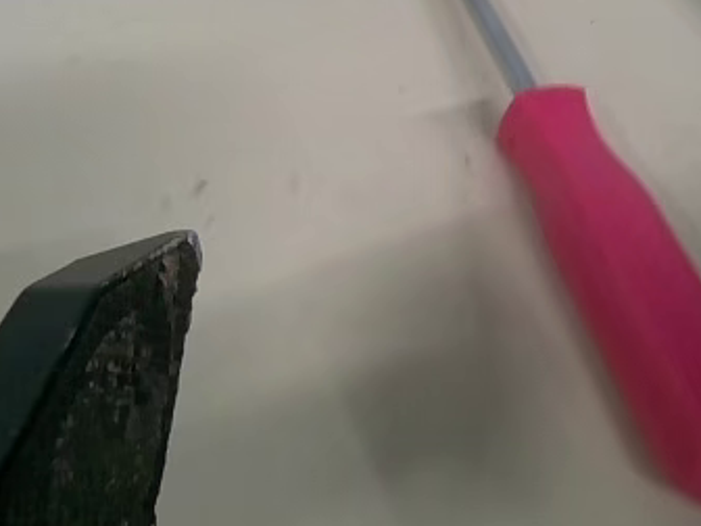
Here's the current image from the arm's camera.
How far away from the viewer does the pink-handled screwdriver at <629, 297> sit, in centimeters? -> about 14.0 centimeters
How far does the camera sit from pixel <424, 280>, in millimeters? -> about 150 millimeters
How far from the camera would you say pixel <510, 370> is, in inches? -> about 5.7 inches
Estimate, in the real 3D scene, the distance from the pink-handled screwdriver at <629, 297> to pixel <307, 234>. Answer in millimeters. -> about 58 millimeters
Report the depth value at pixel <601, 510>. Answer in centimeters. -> about 13.4 centimeters
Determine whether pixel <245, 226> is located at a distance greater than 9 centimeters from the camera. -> yes
